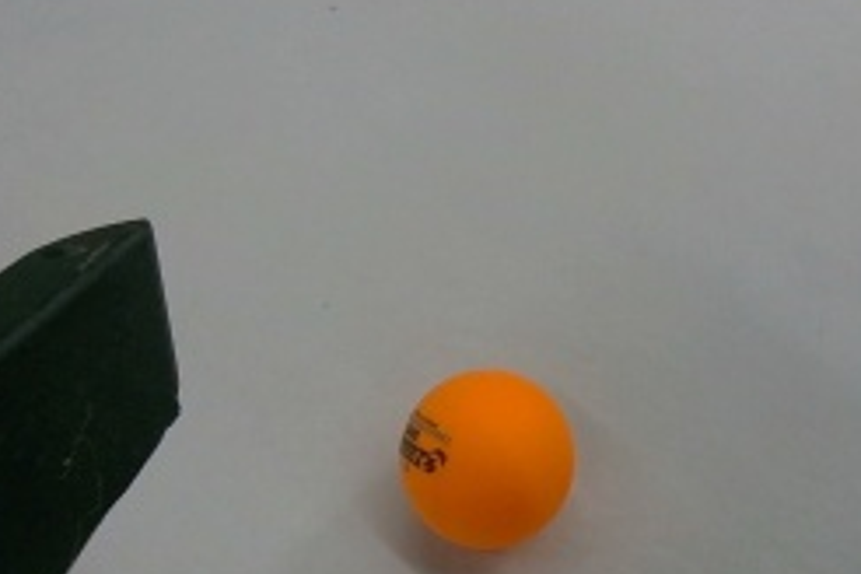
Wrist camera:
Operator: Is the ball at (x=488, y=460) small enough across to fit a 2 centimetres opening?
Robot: no
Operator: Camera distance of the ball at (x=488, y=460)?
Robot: About 15.9 centimetres from the camera.
